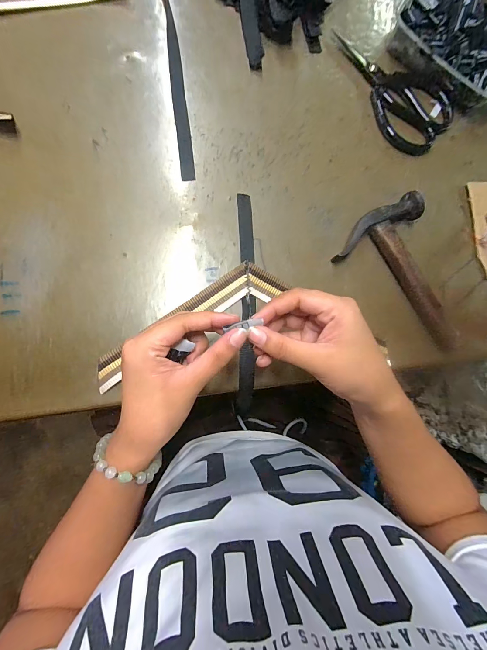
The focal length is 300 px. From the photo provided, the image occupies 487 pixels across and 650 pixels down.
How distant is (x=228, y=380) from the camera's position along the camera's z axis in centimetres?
31.5

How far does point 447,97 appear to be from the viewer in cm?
38.1

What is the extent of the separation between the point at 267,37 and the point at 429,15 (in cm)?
19.9

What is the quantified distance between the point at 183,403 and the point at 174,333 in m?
0.05

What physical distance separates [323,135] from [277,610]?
1.486 feet

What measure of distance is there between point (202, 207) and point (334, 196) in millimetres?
161

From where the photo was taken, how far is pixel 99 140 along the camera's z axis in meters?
0.33

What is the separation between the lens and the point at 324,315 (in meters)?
0.22

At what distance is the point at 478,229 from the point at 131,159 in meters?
0.43

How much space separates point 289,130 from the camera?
359mm

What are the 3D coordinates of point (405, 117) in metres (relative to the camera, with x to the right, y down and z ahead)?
(0.209, -0.267, 0.381)

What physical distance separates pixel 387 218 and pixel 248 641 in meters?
0.38

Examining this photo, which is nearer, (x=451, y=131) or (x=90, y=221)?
(x=90, y=221)

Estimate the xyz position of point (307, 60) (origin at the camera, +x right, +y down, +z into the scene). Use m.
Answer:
(0.081, -0.333, 0.373)

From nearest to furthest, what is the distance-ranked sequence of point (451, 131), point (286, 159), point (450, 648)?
point (450, 648) → point (286, 159) → point (451, 131)

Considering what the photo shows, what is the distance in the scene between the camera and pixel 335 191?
361mm

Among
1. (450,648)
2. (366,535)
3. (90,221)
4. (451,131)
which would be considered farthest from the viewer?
(451,131)

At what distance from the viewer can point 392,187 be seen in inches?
14.49

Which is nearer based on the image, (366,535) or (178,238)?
(366,535)

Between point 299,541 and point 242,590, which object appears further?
point 299,541

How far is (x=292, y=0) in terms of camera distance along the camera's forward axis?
1.163 feet

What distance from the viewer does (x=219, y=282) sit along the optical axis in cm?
32.5

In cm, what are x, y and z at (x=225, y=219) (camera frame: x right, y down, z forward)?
(-2.1, -12.0, 33.6)
